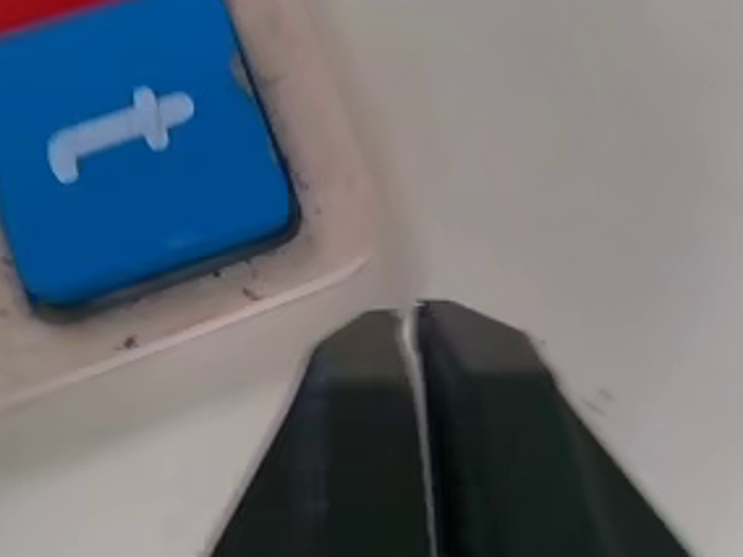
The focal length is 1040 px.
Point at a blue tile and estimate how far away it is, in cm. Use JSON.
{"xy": [129, 152], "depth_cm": 12.1}
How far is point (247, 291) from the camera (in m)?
0.122
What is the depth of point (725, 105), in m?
0.132
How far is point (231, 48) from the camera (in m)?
0.124
